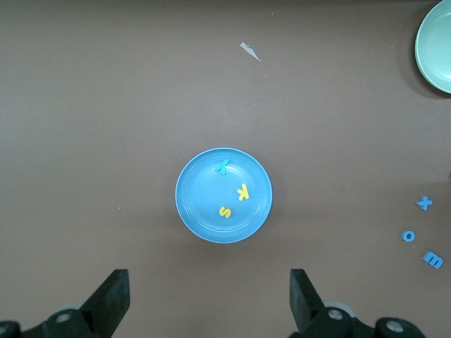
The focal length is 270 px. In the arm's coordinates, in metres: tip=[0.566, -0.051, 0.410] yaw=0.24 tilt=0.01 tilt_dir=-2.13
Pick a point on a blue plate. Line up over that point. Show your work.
Blue plate: pixel (223, 188)
Where the gripper would land: (224, 182)
Error right in the picture ≈ -0.004 m
Error up in the picture ≈ -0.011 m
Picture right, in the arm's axes = (cos(yaw), sin(yaw)) = (cos(0.24), sin(0.24)) = (0.971, 0.238)
Picture up, in the arm's axes = (-sin(yaw), cos(yaw)) = (-0.238, 0.971)
Move = error right × picture right + error up × picture up = -0.004 × (0.971, 0.238) + (-0.011) × (-0.238, 0.971) = (-0.001, -0.012) m
Goal = tip + move = (0.566, -0.051) + (-0.001, -0.012) = (0.565, -0.063) m
Length of the move = √((-0.001)² + (-0.012)²) = 0.012 m
Lined up to begin with (within 0.02 m)? 0.012 < 0.02, so yes
